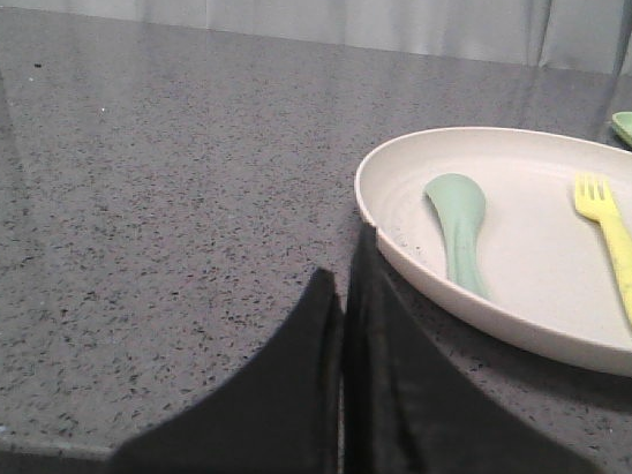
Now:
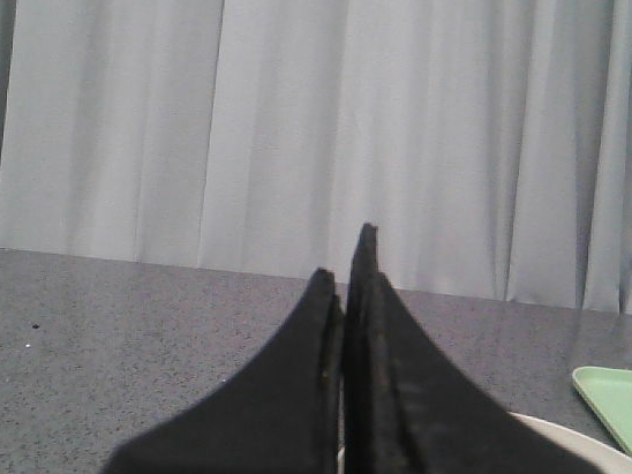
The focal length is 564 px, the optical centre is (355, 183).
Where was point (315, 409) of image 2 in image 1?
on the gripper
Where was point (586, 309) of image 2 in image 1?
[624, 75]
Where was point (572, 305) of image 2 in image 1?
[610, 70]
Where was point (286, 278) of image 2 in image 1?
[302, 41]
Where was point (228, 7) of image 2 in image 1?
out of view
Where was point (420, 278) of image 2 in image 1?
[447, 46]
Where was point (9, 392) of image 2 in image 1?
[15, 113]
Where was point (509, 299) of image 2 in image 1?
[542, 64]
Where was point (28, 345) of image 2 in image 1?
[31, 79]
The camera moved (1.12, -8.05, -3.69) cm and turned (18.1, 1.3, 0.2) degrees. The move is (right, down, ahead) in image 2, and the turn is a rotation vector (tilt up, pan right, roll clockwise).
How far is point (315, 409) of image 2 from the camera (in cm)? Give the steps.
Same point in image 1: it moves with the camera, so can't triangulate
Depth by eye ≈ 6.8 cm
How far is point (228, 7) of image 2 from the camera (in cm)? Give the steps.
Same point in image 1: out of view, so can't triangulate
Depth by eye ≈ 77.5 cm
